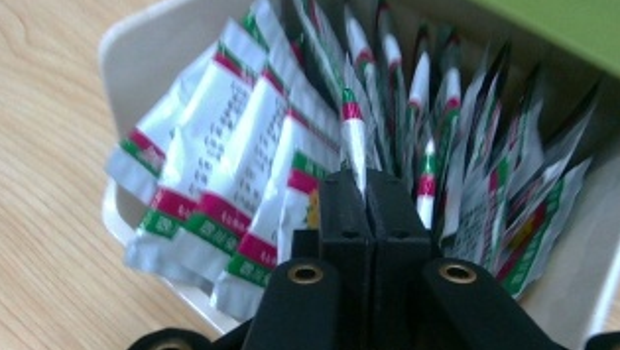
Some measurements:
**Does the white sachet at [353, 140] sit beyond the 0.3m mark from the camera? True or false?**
False.

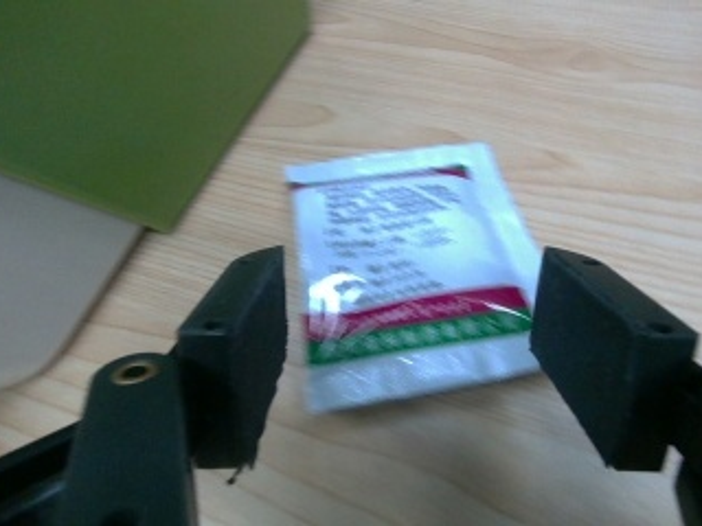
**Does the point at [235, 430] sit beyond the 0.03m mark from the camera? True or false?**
True.

